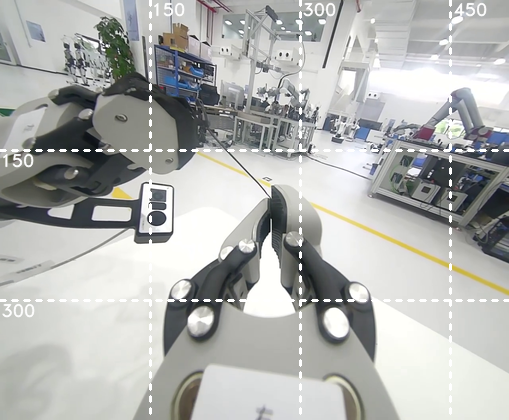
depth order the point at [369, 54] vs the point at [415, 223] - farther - The point at [369, 54].
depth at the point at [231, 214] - 6 feet.
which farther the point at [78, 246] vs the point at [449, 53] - The point at [449, 53].
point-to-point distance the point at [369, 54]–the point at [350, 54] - 2 feet.
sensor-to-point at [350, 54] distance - 18 feet.
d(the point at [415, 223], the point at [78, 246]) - 11 feet.
